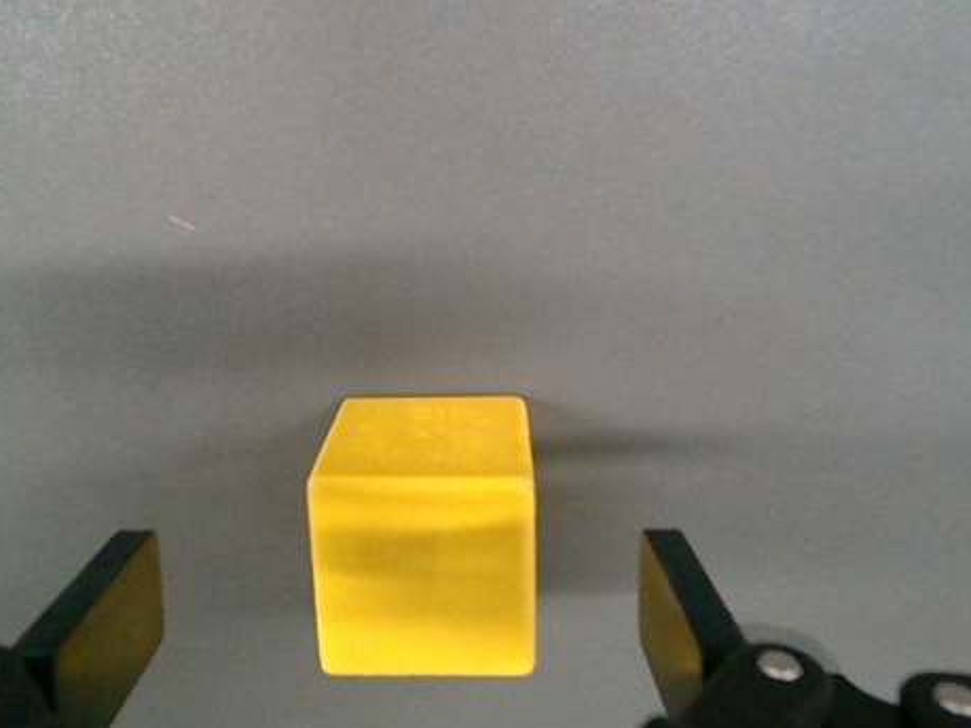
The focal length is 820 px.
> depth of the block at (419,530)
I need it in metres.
0.164 meters
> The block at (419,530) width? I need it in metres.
0.046 meters
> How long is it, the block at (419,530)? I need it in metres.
0.066 meters
